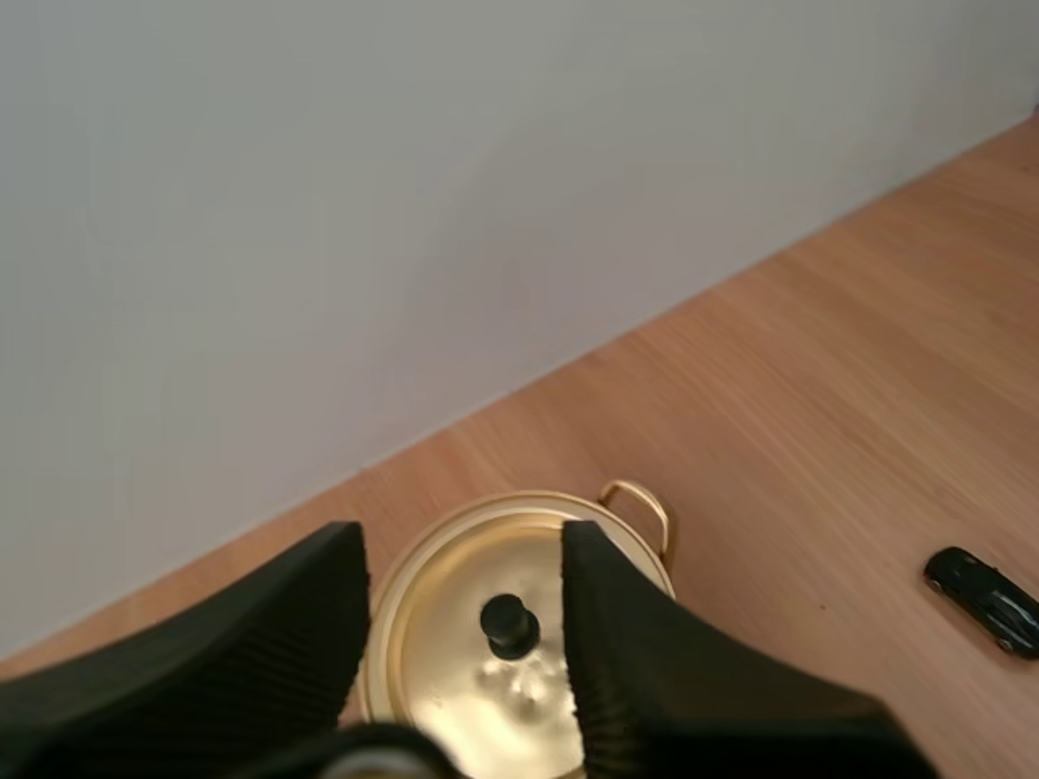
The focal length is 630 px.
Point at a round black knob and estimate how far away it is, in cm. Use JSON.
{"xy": [510, 628], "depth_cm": 30.4}
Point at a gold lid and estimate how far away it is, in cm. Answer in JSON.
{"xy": [499, 714], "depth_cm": 30.4}
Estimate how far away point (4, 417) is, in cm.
35.2
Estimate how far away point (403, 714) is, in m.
0.318
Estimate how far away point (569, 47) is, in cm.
36.8
